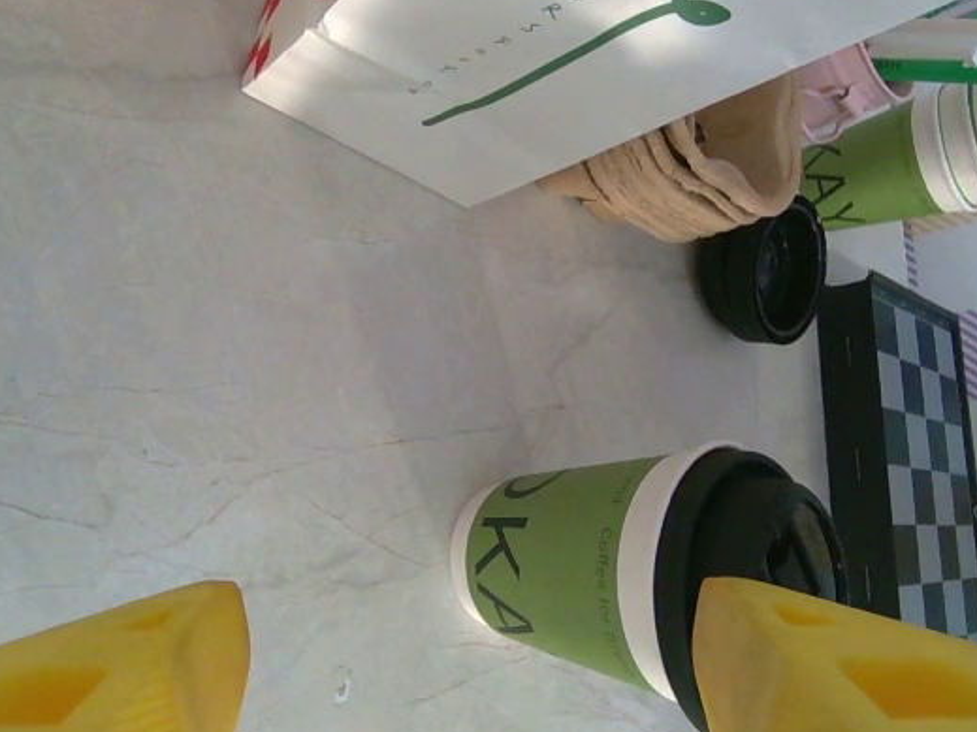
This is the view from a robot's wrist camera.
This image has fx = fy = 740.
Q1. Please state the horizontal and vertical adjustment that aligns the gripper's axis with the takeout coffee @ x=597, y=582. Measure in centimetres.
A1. 4.1 right; 9.7 down

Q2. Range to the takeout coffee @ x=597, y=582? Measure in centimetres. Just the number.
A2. 23.1

